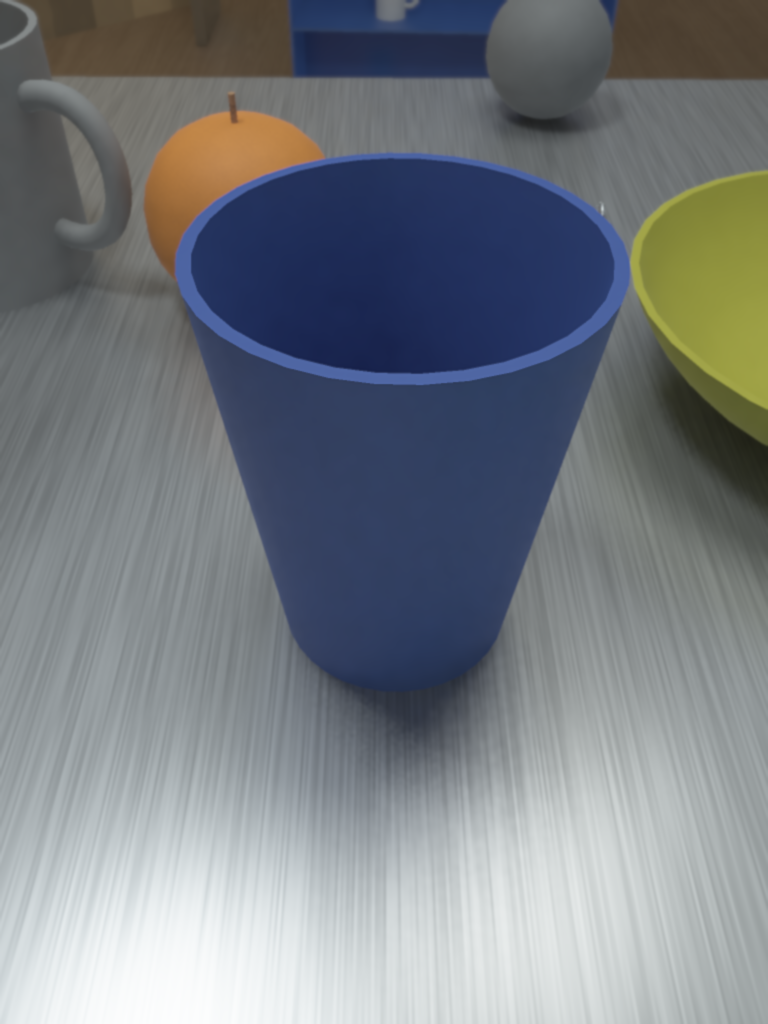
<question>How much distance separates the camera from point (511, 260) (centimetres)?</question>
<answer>The camera is 21.3 centimetres from point (511, 260).</answer>
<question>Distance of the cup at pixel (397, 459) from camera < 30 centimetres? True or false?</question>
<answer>true</answer>
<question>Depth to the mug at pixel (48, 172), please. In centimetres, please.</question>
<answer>The mug at pixel (48, 172) sits about 34.5 centimetres away.</answer>
